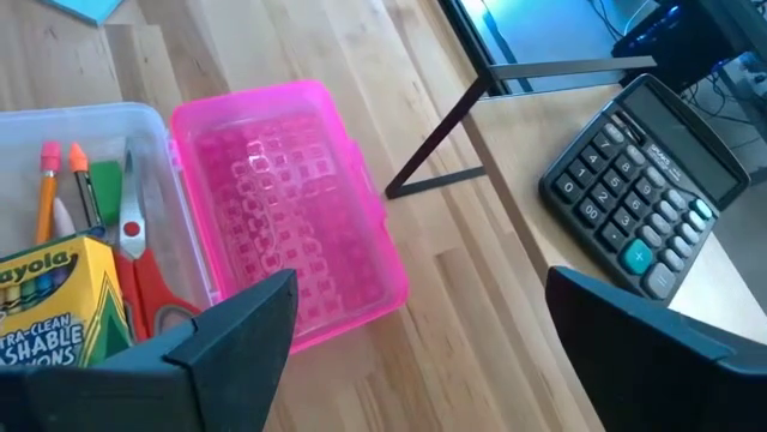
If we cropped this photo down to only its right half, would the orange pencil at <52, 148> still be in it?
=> no
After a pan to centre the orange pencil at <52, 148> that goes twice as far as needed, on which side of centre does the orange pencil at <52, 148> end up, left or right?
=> right
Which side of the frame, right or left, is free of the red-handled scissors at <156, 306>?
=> right
